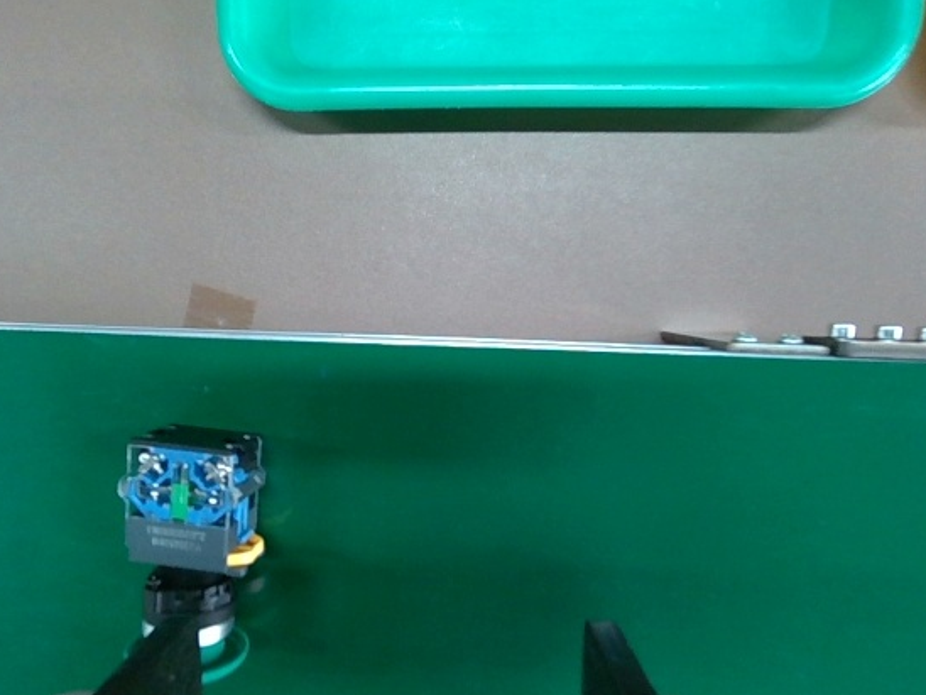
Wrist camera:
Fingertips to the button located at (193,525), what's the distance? Looks like 7.6 centimetres.
